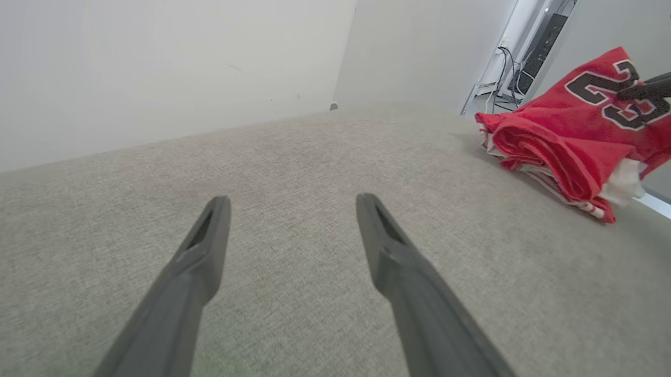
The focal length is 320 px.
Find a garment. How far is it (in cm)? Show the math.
Position in the image: (567, 140)
Opposite edges: (547, 91), (639, 193)
Size in pixels = √((639 - 547)² + (193 - 91)²) = 137 px
True size ≈ 14.0 cm
Distance from the camera = focal length · true size / size in pixels = 320 · 14.0 / 137 = 32.7 cm
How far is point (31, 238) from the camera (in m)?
0.175
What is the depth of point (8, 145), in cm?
34.2
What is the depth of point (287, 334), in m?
0.149
